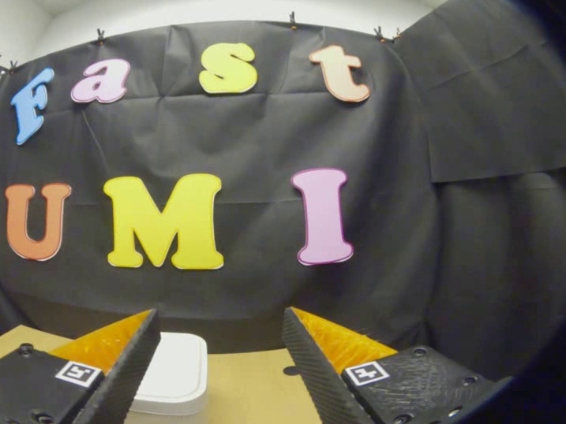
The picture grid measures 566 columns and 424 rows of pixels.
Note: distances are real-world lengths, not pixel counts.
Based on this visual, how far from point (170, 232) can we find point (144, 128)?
1.221 feet

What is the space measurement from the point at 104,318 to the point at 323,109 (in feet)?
3.291

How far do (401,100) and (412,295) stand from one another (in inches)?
29.14

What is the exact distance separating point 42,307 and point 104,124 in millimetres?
775

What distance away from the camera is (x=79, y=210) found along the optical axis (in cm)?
57.9

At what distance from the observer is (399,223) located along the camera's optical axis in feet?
2.426

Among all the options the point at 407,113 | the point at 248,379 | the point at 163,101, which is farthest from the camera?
the point at 407,113

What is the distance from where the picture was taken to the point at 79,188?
0.582m

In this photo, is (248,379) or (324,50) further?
(324,50)

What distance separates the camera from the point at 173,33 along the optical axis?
653mm

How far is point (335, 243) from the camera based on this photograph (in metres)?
0.689

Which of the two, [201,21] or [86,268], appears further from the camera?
[201,21]

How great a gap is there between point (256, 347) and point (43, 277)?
2.496 feet

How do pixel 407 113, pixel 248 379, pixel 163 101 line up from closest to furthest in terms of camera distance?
pixel 248 379 → pixel 163 101 → pixel 407 113

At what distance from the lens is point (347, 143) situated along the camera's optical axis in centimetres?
71.2

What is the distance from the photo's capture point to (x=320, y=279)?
2.344 ft

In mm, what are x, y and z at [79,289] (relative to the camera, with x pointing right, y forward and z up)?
(-607, 555, -291)

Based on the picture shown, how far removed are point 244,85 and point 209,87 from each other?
11.0cm

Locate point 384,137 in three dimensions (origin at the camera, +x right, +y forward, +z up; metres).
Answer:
(0.335, 0.722, 0.256)

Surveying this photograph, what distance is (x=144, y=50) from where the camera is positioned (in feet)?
2.088

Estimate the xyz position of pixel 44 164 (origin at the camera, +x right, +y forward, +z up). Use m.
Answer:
(-0.781, 0.543, 0.182)

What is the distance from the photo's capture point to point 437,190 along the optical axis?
0.737 m
